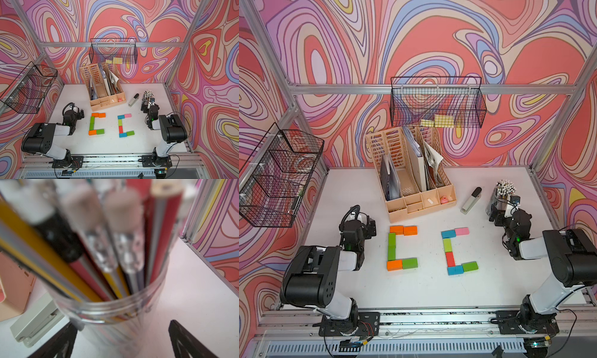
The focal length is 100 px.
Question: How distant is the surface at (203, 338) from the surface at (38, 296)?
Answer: 12.5in

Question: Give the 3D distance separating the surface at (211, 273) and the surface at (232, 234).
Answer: 4.8in

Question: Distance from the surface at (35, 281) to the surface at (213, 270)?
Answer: 18.1in

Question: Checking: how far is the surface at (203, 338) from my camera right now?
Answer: 5.9in

